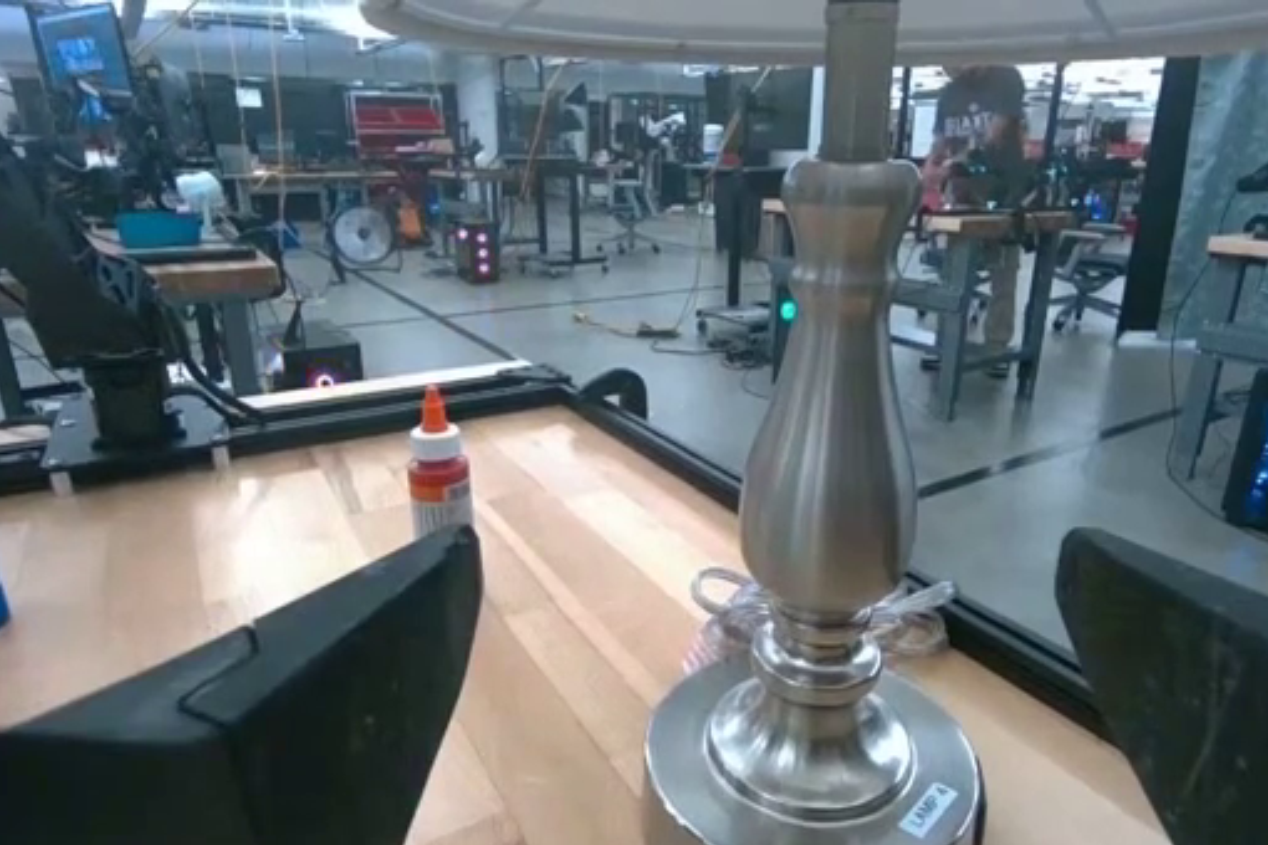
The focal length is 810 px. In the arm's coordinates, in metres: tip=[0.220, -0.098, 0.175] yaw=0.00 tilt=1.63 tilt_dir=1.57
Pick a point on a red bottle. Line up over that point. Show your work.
Red bottle: pixel (438, 470)
Going straight down, the gripper lands: below the picture
Gap right in the picture ≈ -0.151 m
Gap up in the picture ≈ 0.341 m
Picture right, in the arm's axes = (cos(yaw), sin(yaw)) = (cos(0.00), sin(0.00)) = (1.000, 0.000)
Picture up, in the arm's axes = (-sin(yaw), cos(yaw)) = (0.000, 1.000)
Move = gap right × picture right + gap up × picture up = -0.151 × (1.000, 0.000) + 0.341 × (0.000, 1.000) = (-0.151, 0.341) m
Target = tip + move = (0.220, -0.098) + (-0.151, 0.341) = (0.069, 0.243) m
Distance to move = √((-0.151)² + 0.341²) = 0.373 m
Already lined up (within 0.02 m)? 0.373 ≥ 0.02, so no
